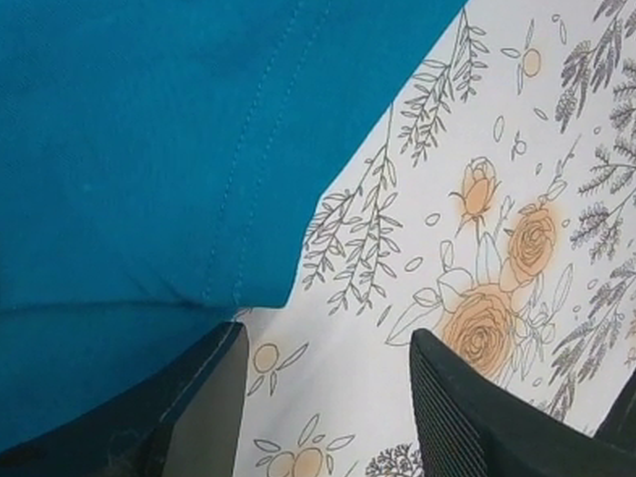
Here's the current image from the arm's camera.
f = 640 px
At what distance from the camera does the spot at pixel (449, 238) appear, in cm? 20.8 centimeters
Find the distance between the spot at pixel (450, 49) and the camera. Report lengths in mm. 192 millimeters
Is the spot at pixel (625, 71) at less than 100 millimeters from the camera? no
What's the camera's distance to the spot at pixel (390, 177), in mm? 189 millimeters
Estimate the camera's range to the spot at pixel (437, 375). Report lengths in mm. 108 millimeters
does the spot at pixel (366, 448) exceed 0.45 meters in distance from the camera no
